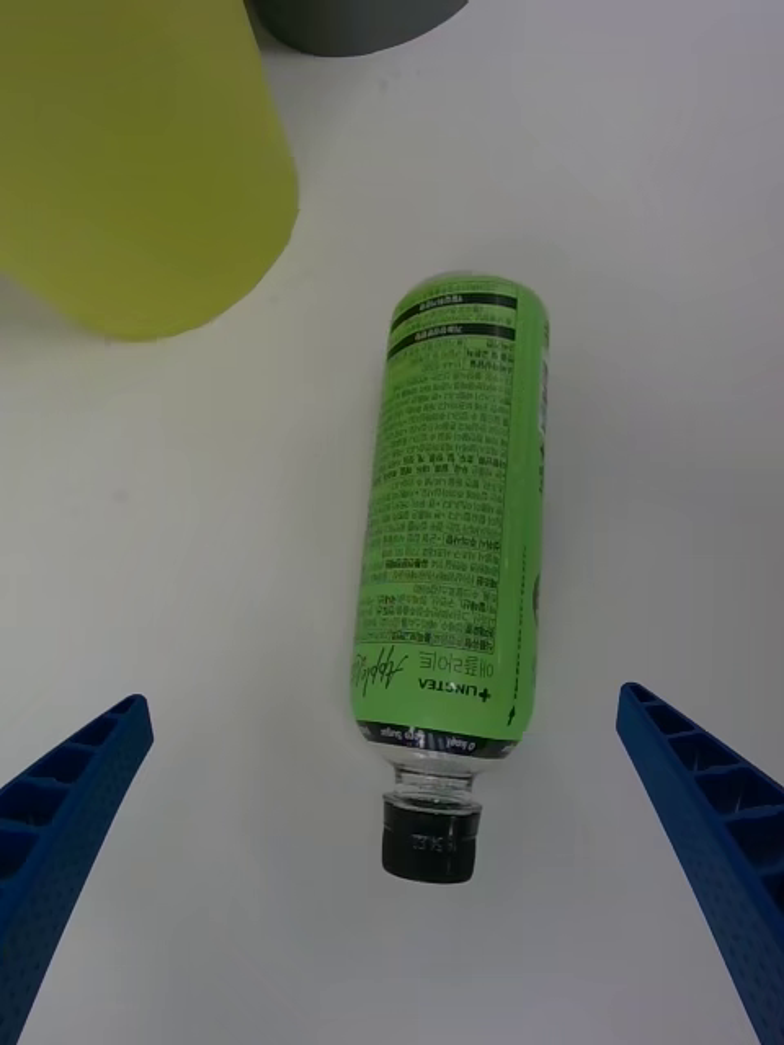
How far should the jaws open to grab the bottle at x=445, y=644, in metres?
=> 0.058
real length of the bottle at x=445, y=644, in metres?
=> 0.201
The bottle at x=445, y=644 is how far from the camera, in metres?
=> 0.194
